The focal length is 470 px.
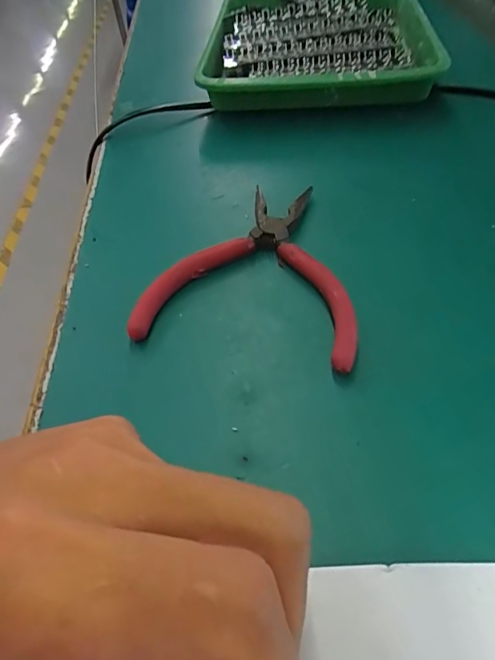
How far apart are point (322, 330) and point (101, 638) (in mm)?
141

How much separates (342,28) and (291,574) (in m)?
0.39

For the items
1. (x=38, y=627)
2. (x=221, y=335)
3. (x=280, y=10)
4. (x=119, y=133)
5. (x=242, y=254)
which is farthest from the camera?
(x=280, y=10)

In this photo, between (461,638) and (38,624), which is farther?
(461,638)

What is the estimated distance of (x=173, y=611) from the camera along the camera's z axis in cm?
8.0

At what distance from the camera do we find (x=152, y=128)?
12.57 inches

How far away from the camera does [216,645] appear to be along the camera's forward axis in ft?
0.26

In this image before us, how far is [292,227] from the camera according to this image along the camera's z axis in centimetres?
24.0

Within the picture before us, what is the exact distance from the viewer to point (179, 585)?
0.08 m

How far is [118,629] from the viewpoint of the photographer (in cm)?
7.9

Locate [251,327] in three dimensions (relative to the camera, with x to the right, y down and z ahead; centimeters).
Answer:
(0.2, -0.1, 20.6)

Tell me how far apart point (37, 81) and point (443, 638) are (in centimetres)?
275.8

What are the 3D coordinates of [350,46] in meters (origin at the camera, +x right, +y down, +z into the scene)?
(0.075, -0.208, 0.345)

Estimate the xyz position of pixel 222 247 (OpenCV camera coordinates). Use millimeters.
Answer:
(-12, -39, 225)

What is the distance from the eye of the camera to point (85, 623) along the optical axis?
0.08 metres

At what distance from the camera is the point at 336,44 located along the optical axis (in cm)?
34.7

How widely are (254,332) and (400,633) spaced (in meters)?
0.12

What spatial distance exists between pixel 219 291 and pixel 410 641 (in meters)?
0.15

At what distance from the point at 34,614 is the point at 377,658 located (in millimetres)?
91

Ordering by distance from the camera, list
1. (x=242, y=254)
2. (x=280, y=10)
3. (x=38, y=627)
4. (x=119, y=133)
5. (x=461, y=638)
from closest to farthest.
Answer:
(x=38, y=627), (x=461, y=638), (x=242, y=254), (x=119, y=133), (x=280, y=10)

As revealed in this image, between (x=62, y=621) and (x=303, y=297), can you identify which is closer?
(x=62, y=621)

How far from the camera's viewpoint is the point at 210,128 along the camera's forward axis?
0.32m
